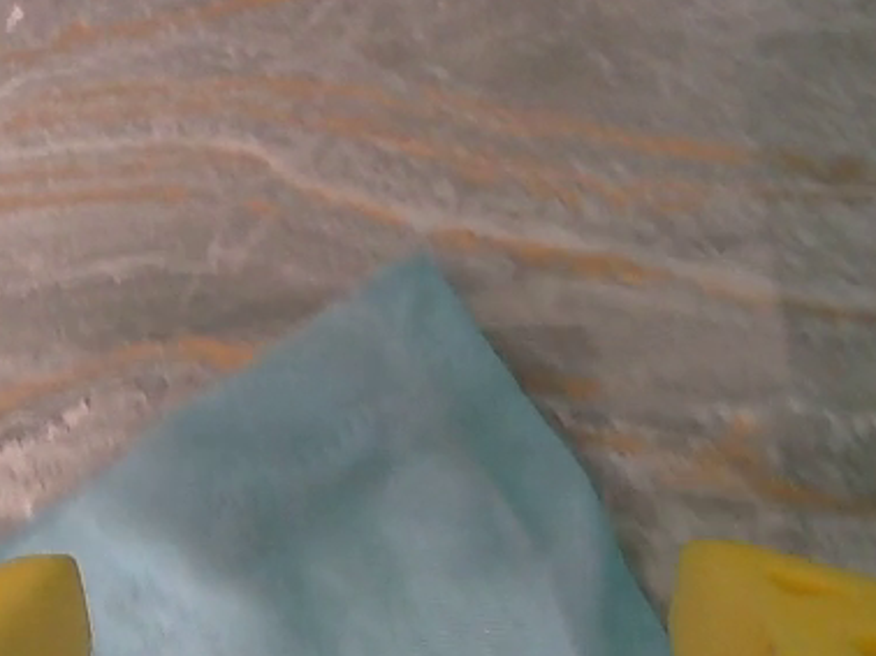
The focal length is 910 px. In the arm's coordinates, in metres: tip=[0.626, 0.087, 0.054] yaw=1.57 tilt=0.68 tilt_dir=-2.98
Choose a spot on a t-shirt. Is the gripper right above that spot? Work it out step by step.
T-shirt: pixel (365, 550)
Spot straight below the gripper: (403, 562)
Error right in the image: about -0.005 m
Error up in the image: about 0.002 m
Image right, in the arm's axes = (cos(yaw), sin(yaw)) = (cos(1.57), sin(1.57)) = (0.001, 1.000)
Image up, in the arm's axes = (-sin(yaw), cos(yaw)) = (-1.000, 0.001)
Move = error right * image right + error up * image up = -0.005 * (0.001, 1.000) + 0.002 * (-1.000, 0.001) = (-0.002, -0.005) m
Target = tip + move = (0.626, 0.087) + (-0.002, -0.005) = (0.624, 0.082) m
Distance to move = sqrt((-0.002)^2 + (-0.005)^2) = 0.005 m
Lined up (within 0.02 m)? 0.005 < 0.02, so yes
